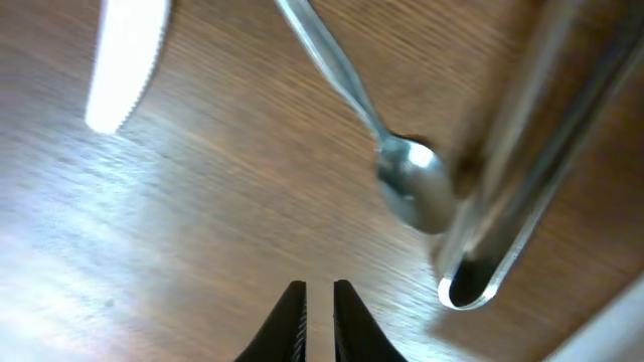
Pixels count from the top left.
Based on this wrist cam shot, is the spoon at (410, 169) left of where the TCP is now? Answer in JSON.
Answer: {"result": false}
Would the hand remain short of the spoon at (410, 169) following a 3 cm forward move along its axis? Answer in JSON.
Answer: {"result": true}
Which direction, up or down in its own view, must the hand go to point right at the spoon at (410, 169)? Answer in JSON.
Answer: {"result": "up"}
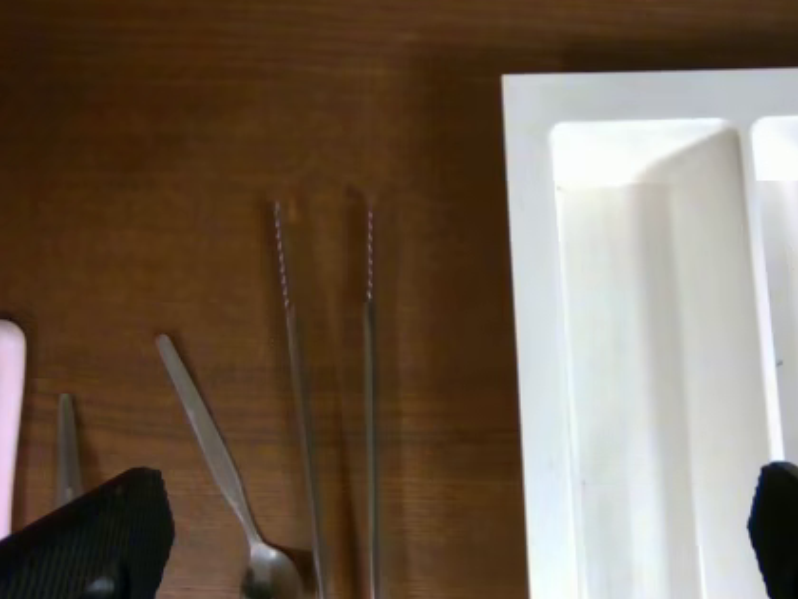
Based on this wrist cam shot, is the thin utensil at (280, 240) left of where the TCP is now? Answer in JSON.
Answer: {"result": true}
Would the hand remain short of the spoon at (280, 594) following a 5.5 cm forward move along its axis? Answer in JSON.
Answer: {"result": true}
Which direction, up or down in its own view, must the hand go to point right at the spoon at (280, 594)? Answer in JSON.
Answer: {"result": "down"}
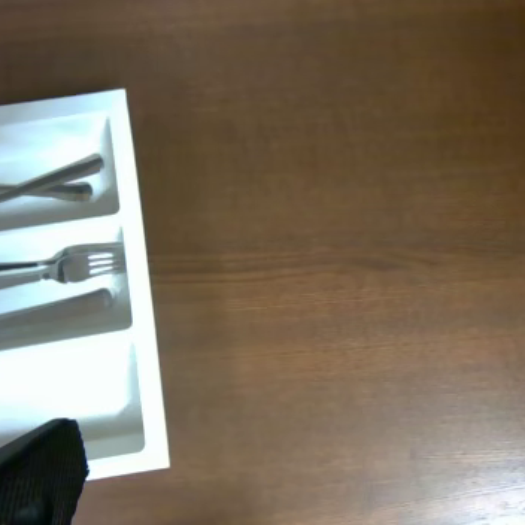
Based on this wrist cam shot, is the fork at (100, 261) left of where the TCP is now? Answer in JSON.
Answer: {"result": true}
